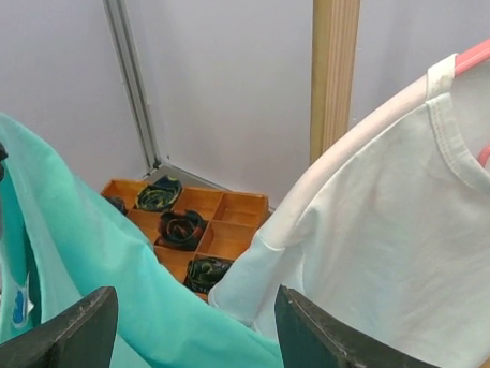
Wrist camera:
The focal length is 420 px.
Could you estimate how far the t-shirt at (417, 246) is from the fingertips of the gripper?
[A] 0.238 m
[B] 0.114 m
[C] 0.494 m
[A] 0.238 m
